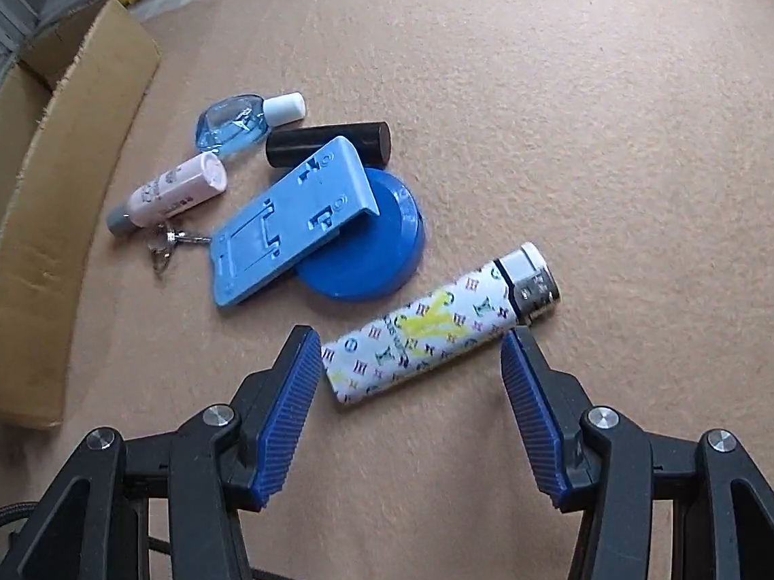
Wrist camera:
Operator: Tap the pink bottle near (197, 179) on its right side, camera view. Does the pink bottle near (197, 179) end up closer or farther, relative to the lighter? Answer in JSON.
Robot: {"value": "farther"}
Operator: If the image were flipped top to bottom before planning, on which side, left or right, would the lighter appear? Answer in JSON.
Robot: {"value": "right"}
